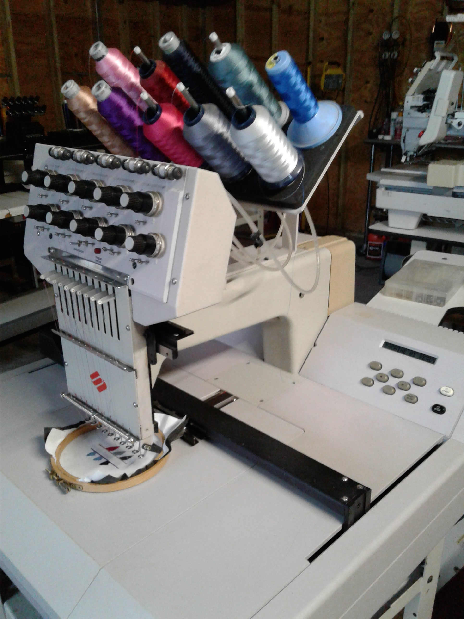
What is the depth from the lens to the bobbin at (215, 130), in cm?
84.9
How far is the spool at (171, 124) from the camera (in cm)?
89.7
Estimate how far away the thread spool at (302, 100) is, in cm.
80.3
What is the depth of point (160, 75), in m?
0.938
